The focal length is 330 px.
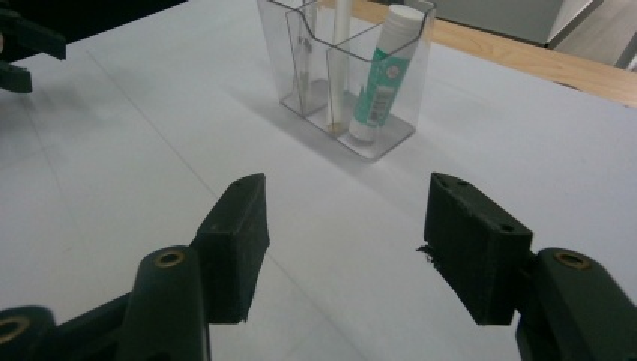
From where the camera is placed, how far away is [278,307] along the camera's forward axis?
0.606 ft

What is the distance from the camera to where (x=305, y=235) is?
0.705ft

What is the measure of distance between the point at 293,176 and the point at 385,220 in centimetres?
7.8

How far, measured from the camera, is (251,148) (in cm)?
28.0

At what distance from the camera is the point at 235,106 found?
0.327 m

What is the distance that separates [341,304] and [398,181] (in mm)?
99

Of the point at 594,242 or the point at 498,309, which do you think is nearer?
the point at 498,309

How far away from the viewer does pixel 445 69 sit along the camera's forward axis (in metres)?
0.329

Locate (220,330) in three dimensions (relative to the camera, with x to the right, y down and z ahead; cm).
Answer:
(-5.4, 8.3, 18.1)

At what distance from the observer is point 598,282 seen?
0.197 ft

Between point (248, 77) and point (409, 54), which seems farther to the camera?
point (248, 77)

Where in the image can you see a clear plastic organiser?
(301, 68)

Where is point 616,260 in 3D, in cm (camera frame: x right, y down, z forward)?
(16.9, 4.5, 18.3)

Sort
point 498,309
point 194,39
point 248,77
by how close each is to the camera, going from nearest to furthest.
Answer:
point 498,309
point 248,77
point 194,39

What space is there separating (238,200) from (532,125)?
26.8 centimetres

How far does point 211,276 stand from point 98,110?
0.359 meters

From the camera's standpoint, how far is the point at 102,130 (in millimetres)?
322

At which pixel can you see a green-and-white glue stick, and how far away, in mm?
(380, 72), 199 mm

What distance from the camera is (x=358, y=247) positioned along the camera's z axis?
0.205m
